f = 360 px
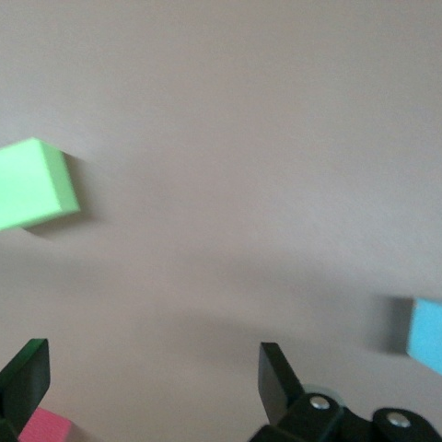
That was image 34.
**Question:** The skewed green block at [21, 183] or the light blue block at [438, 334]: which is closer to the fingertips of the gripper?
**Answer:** the skewed green block

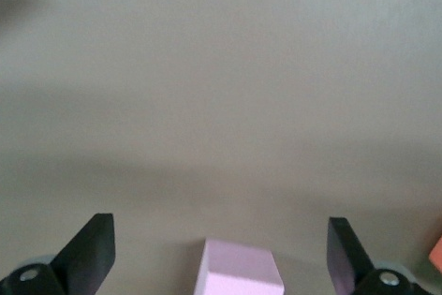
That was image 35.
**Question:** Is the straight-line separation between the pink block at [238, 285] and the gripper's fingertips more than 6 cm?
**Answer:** yes

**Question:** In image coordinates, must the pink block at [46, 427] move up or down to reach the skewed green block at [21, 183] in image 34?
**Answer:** up

